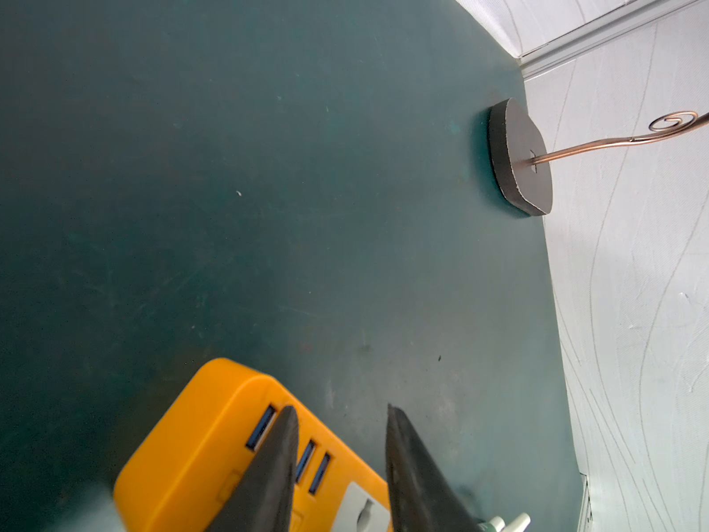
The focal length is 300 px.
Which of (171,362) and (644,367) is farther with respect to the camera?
(644,367)

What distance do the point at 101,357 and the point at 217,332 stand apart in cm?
3.3

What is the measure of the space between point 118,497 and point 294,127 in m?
0.14

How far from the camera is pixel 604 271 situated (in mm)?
522

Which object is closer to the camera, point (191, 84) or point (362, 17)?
point (191, 84)

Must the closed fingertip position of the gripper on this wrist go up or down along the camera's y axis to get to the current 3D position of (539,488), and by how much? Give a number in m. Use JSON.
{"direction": "down", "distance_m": 0.200}

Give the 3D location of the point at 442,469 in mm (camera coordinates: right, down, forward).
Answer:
(60, 132, 214)

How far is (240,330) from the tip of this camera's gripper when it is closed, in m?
0.05

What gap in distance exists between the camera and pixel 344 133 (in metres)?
0.16

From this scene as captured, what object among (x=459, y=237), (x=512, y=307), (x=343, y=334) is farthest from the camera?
(x=512, y=307)

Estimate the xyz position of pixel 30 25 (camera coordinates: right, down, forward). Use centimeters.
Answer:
(-8.8, -6.1, 7.4)

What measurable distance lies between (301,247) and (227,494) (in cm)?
8.8

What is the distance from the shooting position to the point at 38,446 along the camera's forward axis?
0.07 meters

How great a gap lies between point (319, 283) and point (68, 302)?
8.9 centimetres

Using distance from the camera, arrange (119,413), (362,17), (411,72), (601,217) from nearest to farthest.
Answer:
(119,413), (362,17), (411,72), (601,217)

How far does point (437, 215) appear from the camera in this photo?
0.764 feet

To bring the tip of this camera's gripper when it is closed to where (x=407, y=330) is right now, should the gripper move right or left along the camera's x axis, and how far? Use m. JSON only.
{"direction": "right", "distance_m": 0.038}

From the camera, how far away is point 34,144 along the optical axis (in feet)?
0.24

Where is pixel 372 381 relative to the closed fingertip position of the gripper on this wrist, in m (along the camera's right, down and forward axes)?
(0.014, 0.011, 0.069)

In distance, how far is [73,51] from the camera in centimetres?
8.0

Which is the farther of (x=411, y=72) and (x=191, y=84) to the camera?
(x=411, y=72)

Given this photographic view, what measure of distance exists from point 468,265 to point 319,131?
0.18 meters

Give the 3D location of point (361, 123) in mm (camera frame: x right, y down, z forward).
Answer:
(4, -78, 172)

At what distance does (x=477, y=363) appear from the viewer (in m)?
0.27

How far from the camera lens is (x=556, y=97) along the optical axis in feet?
1.69

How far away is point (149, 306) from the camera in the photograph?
91 millimetres

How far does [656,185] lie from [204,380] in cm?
64.3
